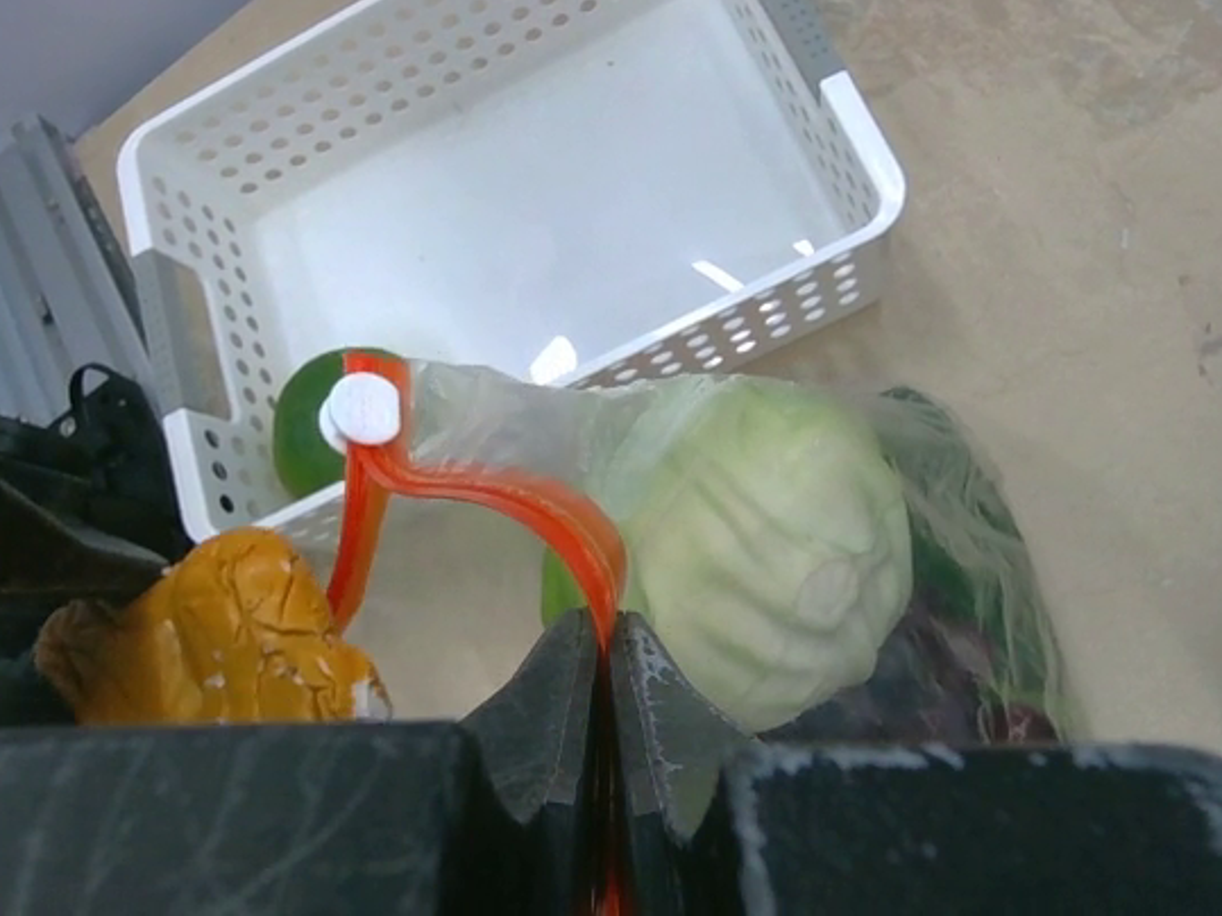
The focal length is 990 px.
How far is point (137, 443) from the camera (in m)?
0.488
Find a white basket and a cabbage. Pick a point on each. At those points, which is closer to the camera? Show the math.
White basket: at (542, 177), depth ≈ 47.6 cm
Cabbage: at (744, 484), depth ≈ 22.8 cm
Depths: 22.8 < 47.6
Answer: cabbage
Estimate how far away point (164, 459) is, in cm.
47.9
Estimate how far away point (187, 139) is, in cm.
46.0
